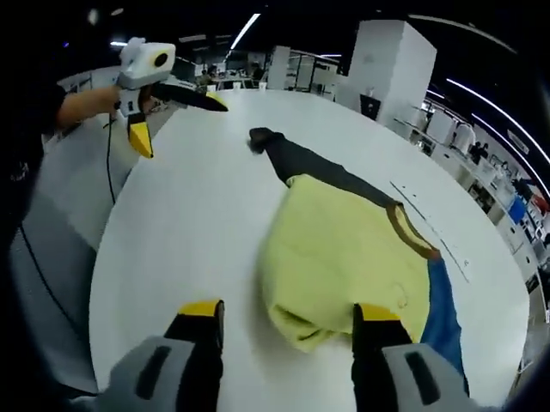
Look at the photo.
Q1. I'm trying to figure out how much farther back the spot at 390,154 is than the spot at 389,246. Any idea, in cm? Roughly is fine. Return JSON.
A1. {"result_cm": 29}

Q2. Is it the spot at 278,76 or the spot at 241,253 that's closer to the camera? Return JSON.
A2. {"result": "spot at 241,253"}

Q3. Distance of the spot at 198,287 from the lens, in cm? Roughly is fine. Return JSON.
A3. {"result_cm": 15}

Q4. Quick one: depth of the spot at 177,121, in cm? Roughly is fine. Return JSON.
A4. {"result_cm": 52}

Q5. Can you tell how far the spot at 381,94 is from the camera, in cm? Roughly is fine. Return JSON.
A5. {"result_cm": 182}

Q6. Quick check: how far is the spot at 198,287 from the spot at 278,76, in cm? Roughly is fine. Return JSON.
A6. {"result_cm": 665}

Q7. how far away is the spot at 390,154 from the spot at 177,121
(in cm) Roughly is fine. Return JSON.
A7. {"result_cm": 78}

Q8. Report the point-to-point distance between the spot at 381,94 and the spot at 241,253. (in cm) Roughly is fine. Return JSON.
A8. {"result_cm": 281}

